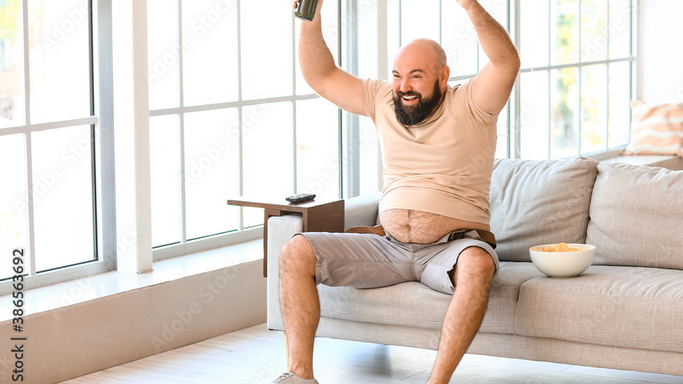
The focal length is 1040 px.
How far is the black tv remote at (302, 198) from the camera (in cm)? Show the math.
Endpoints: (285, 200), (316, 196)
Physical span ≈ 11.1 cm
Span in the image = √((316 - 285)² + (200 - 196)²) = 31 px
Depth = focal length · physical span / span in the image = 1040 · 11.1 / 31 = 372.4 cm
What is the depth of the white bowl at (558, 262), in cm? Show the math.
Endpoints: (530, 256), (594, 256)
Physical span ≈ 20.9 cm
Span in the image = 594 - 530 = 64 px
Depth = focal length · physical span / span in the image = 1040 · 20.9 / 64 = 339.6 cm
